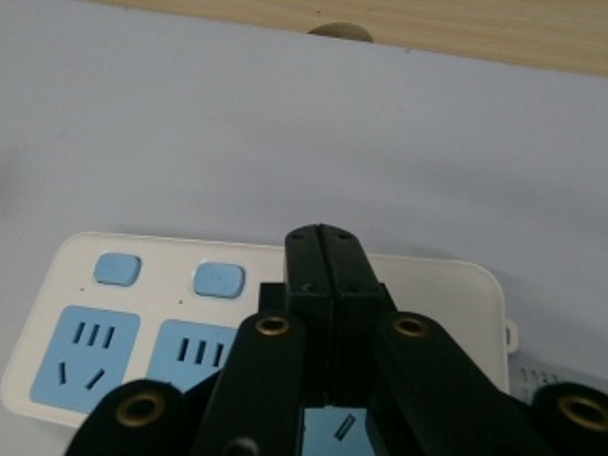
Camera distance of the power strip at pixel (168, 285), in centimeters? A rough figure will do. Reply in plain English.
14 centimetres from the camera.

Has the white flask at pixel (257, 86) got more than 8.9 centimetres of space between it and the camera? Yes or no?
This photo doesn't show any white flask.

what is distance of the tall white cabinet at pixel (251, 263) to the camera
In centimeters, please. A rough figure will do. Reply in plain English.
I don't see the tall white cabinet anywhere in the frame.

